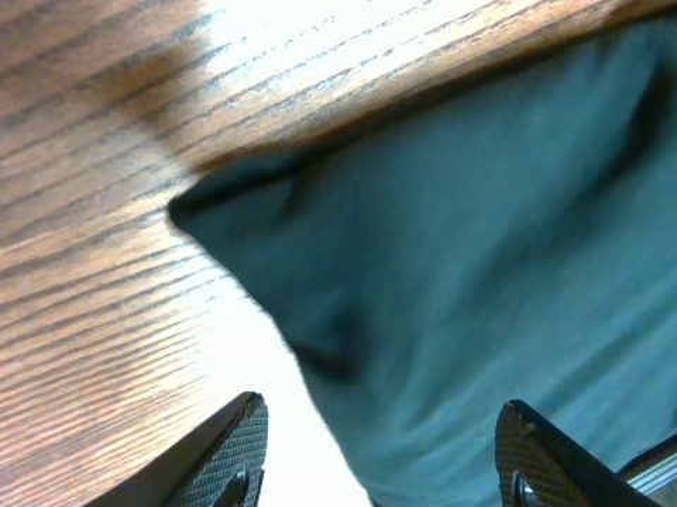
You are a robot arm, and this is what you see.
<question>what depth is the spot at pixel (619,34) at</question>
<answer>roughly 0.140 m</answer>
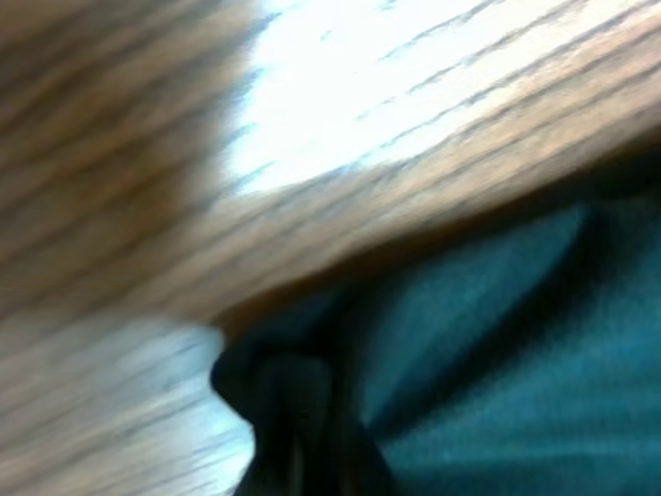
<question>what depth is the spot at pixel (37,165) at</question>
<answer>roughly 0.082 m</answer>
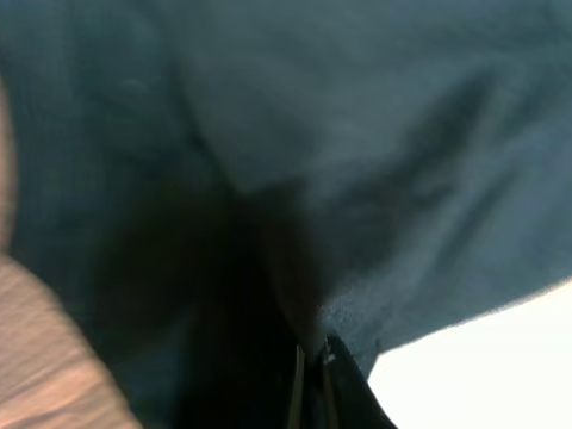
<question>what depth is the spot at pixel (242,31) at</question>
<answer>roughly 0.120 m</answer>
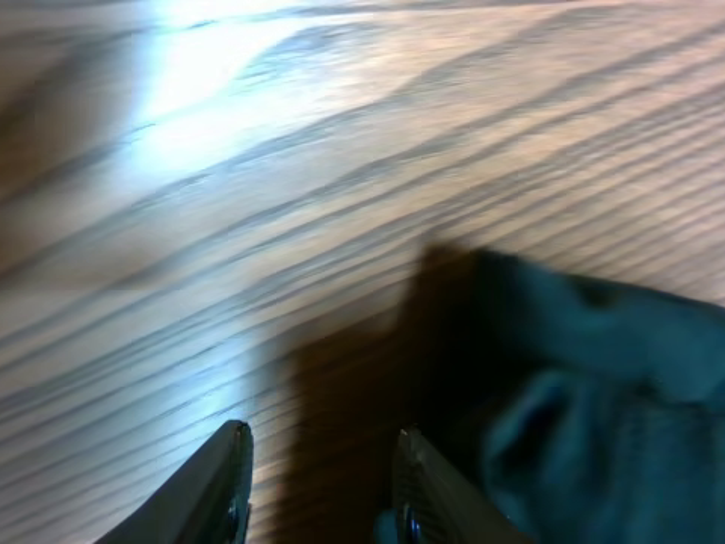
<question>what depth is the spot at pixel (111,49) at</question>
<answer>roughly 0.093 m</answer>
